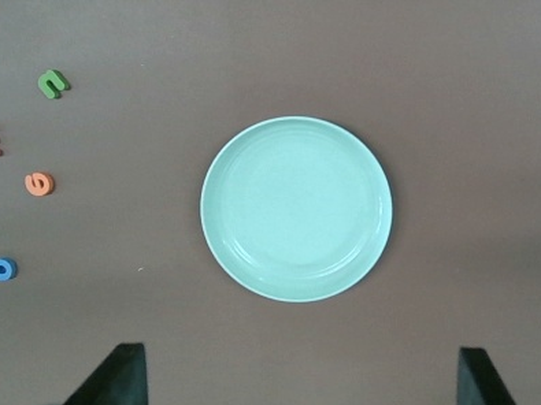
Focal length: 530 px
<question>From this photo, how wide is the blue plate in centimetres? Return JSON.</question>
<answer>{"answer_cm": 19.7}</answer>
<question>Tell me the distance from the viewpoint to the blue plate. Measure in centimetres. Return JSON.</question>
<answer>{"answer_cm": 56.5}</answer>
